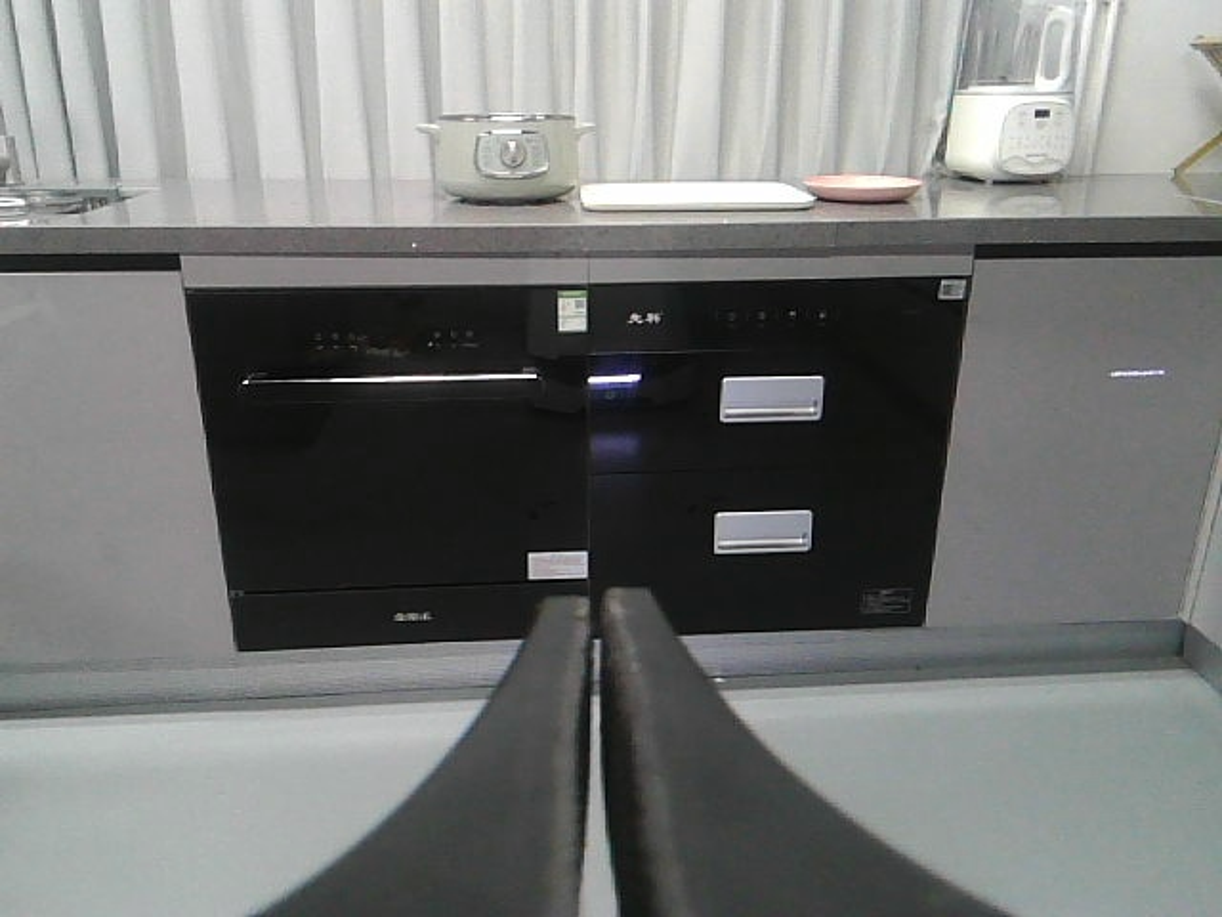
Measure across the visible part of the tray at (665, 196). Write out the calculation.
True size ≈ 38.4 cm
Edge pixels: (579, 196), (812, 196)
Size in the image = 812 - 579 = 233 px
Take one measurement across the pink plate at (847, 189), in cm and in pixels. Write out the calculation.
True size ≈ 18.4 cm
Edge pixels: (806, 189), (919, 189)
Size in the image = 919 - 806 = 113 px
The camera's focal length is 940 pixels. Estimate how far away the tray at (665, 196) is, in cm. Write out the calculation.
Distance from the camera = focal length * true size / size in the image = 940 * 38.4 / 233 = 154.9 cm
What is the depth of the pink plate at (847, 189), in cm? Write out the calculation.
Distance from the camera = focal length * true size / size in the image = 940 * 18.4 / 113 = 153.1 cm
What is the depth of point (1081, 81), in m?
1.966
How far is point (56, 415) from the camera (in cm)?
143.0
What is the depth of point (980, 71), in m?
1.911
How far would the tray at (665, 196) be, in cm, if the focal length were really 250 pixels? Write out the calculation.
Distance from the camera = focal length * true size / size in the image = 250 * 38.4 / 233 = 41.2 cm
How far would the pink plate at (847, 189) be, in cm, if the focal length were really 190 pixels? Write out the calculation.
Distance from the camera = focal length * true size / size in the image = 190 * 18.4 / 113 = 30.9 cm
